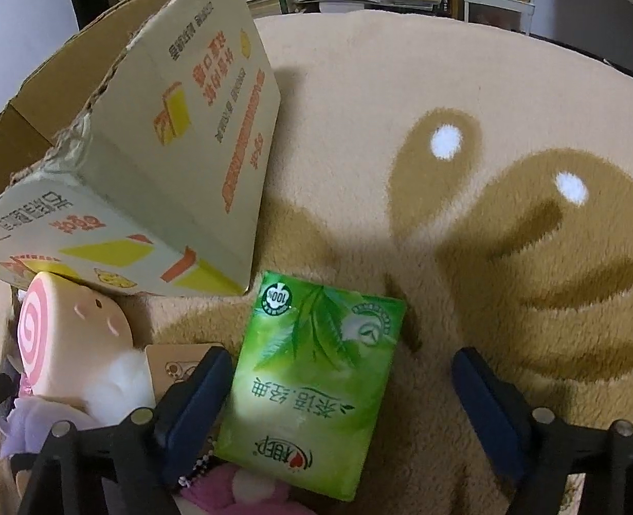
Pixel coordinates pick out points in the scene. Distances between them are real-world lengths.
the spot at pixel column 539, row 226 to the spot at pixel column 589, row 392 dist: 83 mm
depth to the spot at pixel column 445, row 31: 224 mm
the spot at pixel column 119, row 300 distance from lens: 170 mm
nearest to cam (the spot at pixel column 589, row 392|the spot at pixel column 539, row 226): the spot at pixel column 589, row 392
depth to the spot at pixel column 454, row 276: 128 mm
